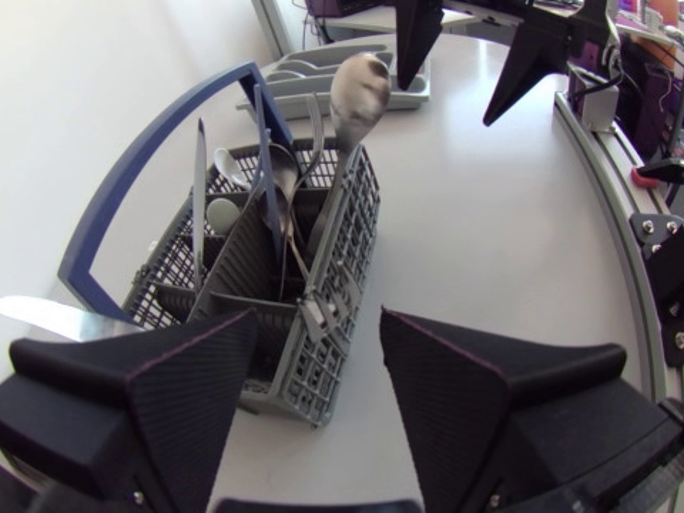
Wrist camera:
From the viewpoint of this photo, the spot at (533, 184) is 33.7 centimeters away.
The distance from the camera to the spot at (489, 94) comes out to 47.8 centimeters.
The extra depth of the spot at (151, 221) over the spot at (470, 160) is 9.3 centimeters.
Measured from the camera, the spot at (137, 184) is 59.0 centimeters away.
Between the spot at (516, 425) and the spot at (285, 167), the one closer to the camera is the spot at (516, 425).
